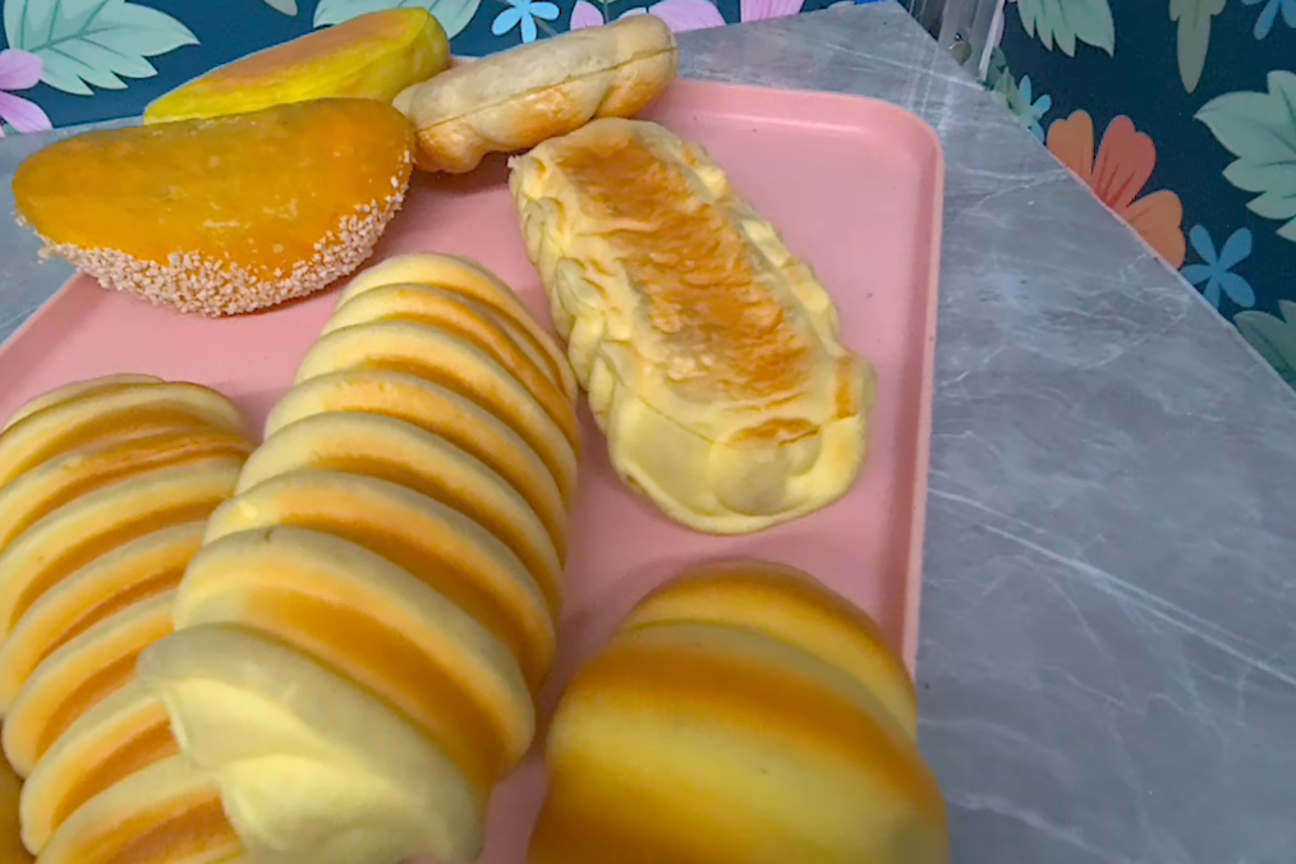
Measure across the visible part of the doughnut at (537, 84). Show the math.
Real span ≈ 8.8 cm
Edge pixels: (415, 133), (677, 46)
Span in pixels = sqrt((677 - 415)^2 + (133 - 46)^2) = 276 px
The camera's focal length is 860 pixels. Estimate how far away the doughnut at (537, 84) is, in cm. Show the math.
Depth = focal length * real span / span in pixels = 860 * 8.8 / 276 = 27.4 cm
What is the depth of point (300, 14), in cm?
40.3
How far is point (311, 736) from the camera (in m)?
0.117
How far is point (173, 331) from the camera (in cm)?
28.1
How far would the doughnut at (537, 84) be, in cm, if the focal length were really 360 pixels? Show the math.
Depth = focal length * real span / span in pixels = 360 * 8.8 / 276 = 11.5 cm
